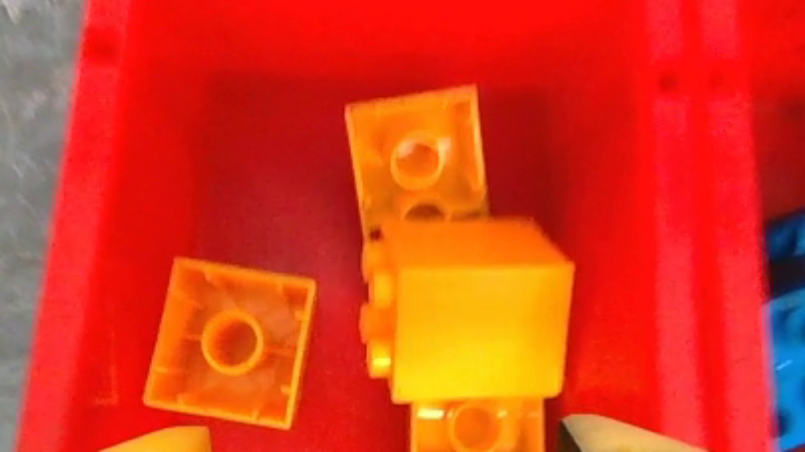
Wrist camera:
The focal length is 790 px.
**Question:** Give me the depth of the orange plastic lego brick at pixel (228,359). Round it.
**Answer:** Roughly 17 cm

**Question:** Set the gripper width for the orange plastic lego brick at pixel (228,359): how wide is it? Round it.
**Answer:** Roughly 3 cm

